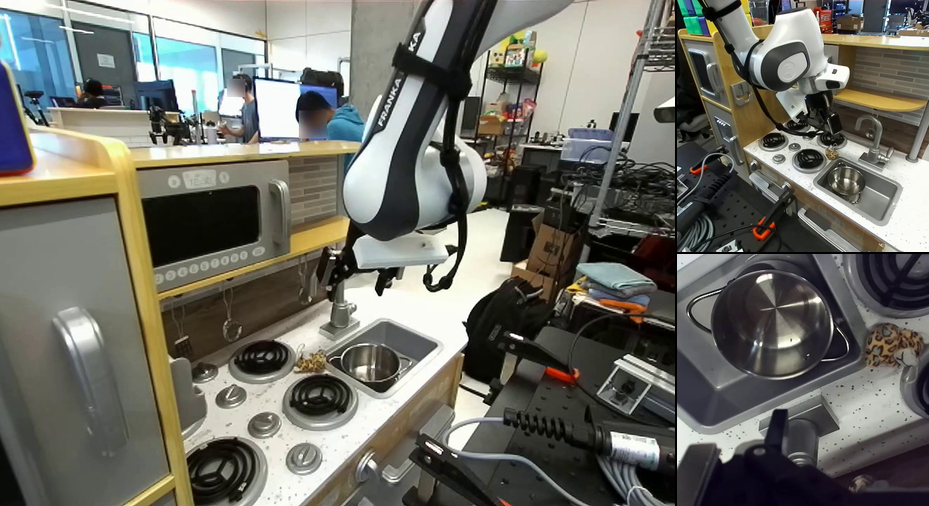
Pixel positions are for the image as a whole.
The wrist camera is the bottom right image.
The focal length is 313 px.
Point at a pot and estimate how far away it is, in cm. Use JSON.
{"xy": [772, 324], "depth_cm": 35.1}
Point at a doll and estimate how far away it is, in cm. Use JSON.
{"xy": [887, 344], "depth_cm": 32.5}
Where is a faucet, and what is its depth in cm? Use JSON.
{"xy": [803, 443], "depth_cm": 37.5}
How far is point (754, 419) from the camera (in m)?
0.413
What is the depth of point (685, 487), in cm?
9.4
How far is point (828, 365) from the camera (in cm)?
36.4
